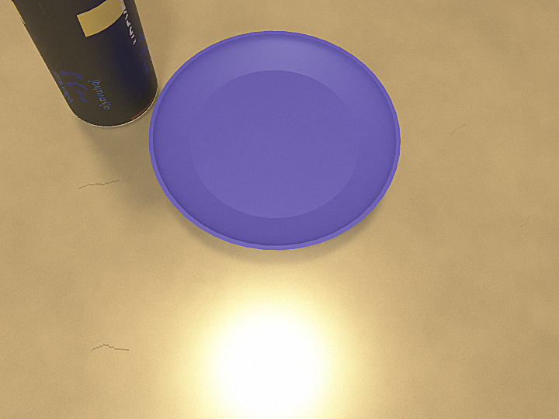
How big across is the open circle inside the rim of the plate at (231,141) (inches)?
5.3
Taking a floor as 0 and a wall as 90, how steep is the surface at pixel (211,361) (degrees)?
0
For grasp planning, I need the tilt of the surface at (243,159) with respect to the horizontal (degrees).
0
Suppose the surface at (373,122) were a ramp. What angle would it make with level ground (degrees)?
22
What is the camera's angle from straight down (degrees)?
23
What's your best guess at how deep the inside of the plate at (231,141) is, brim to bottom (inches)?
0.4
